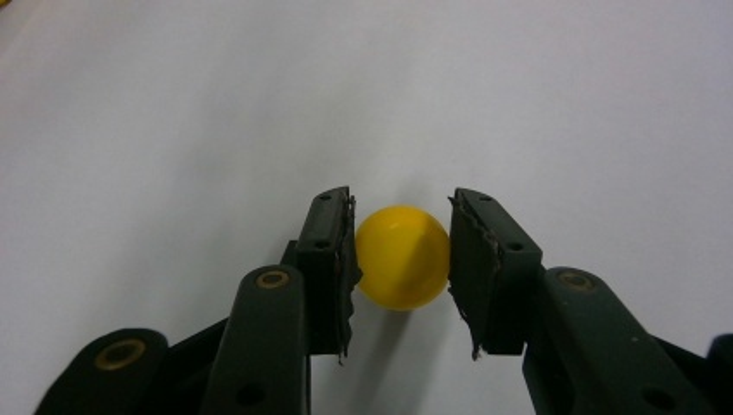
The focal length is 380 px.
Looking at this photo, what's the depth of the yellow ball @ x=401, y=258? roughly 0.090 m
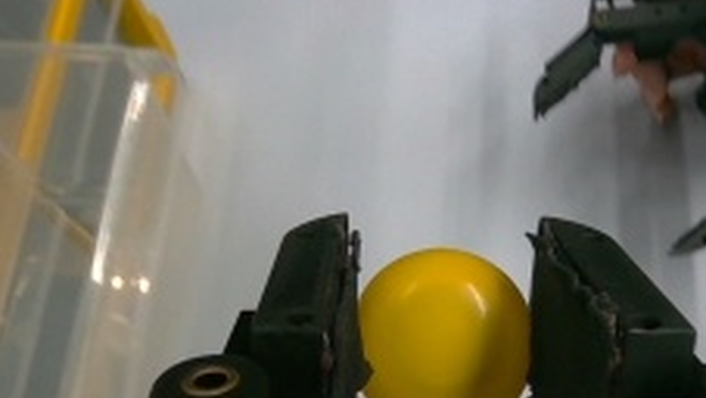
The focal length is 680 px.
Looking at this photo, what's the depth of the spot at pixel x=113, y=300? roughly 0.176 m
